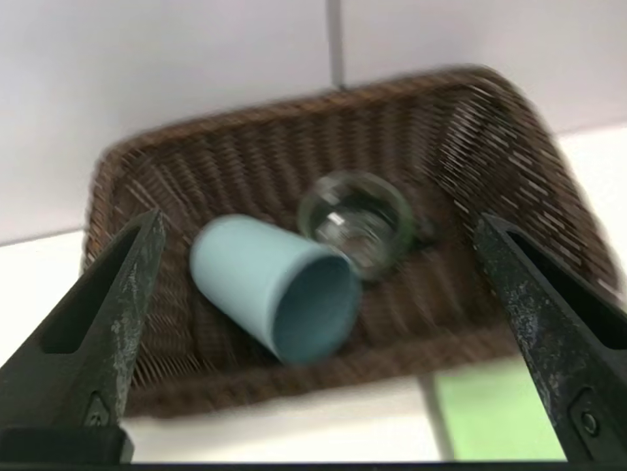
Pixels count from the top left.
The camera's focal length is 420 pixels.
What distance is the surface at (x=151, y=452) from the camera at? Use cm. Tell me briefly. I'd estimate 30 cm.
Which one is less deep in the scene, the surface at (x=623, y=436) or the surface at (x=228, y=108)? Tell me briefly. The surface at (x=623, y=436) is nearer.
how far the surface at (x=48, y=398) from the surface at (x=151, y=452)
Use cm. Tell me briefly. 28 cm
